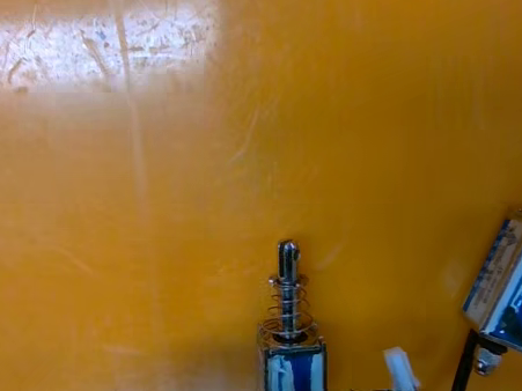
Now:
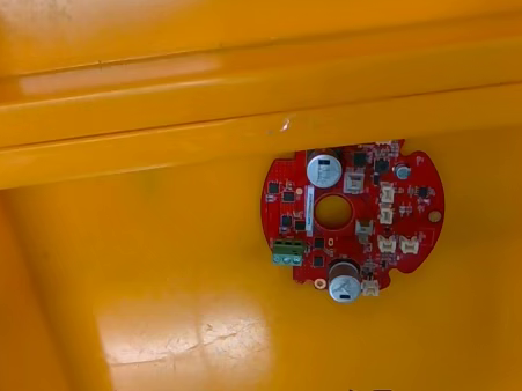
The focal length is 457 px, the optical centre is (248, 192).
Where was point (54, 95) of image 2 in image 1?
out of view
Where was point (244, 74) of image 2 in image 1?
out of view
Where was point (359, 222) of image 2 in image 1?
out of view
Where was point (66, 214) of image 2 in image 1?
out of view
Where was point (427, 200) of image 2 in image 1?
out of view
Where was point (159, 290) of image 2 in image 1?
out of view
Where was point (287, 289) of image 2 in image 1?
out of view
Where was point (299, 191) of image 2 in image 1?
out of view
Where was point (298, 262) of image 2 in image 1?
out of view
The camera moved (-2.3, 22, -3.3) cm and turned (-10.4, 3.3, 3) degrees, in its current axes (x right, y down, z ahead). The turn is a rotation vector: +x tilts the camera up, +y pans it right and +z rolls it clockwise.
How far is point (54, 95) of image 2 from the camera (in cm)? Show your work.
Same point in image 1: out of view, so can't triangulate
Estimated depth ≈ 16.3 cm
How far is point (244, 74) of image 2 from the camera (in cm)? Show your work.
Same point in image 1: out of view, so can't triangulate
Estimated depth ≈ 15.5 cm
